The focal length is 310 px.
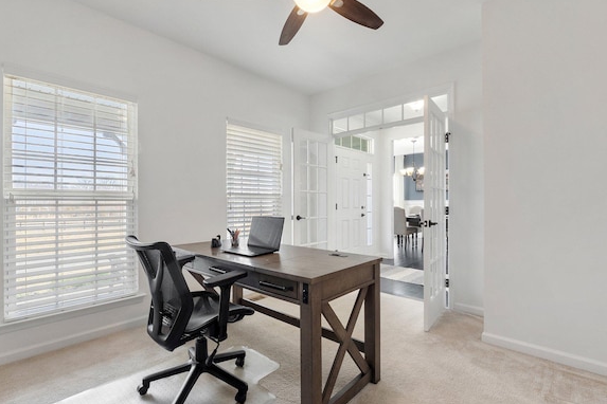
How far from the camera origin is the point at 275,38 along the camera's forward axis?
3.00m

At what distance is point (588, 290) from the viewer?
2.08 metres

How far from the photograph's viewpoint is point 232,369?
199 cm

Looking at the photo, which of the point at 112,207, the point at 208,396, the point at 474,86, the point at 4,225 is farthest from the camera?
the point at 474,86

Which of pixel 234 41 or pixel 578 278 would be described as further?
pixel 234 41

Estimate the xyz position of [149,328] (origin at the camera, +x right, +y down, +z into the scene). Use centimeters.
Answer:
(-84, 70, 163)

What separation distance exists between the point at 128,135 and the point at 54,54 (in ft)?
2.45

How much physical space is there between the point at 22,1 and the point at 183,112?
52.0 inches

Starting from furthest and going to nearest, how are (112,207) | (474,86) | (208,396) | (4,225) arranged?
(474,86) > (112,207) > (4,225) > (208,396)

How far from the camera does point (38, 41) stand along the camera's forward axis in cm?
223

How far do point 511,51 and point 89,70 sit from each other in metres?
3.33

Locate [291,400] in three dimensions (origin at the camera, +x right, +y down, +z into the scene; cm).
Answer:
(-7, 113, 169)

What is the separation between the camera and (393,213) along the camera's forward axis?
6016 millimetres

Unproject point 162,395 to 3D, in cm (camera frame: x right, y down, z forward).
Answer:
(-82, 112, 171)

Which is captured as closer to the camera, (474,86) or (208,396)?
(208,396)

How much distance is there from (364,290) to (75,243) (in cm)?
227

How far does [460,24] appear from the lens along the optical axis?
2.86 metres

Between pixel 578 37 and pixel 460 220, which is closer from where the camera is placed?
pixel 578 37

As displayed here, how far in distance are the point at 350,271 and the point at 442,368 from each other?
1074 mm

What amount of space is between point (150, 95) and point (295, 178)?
179 centimetres

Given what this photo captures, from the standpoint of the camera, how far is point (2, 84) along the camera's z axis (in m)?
2.07

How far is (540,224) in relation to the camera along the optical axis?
7.40ft

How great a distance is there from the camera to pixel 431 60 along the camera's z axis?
3400 millimetres
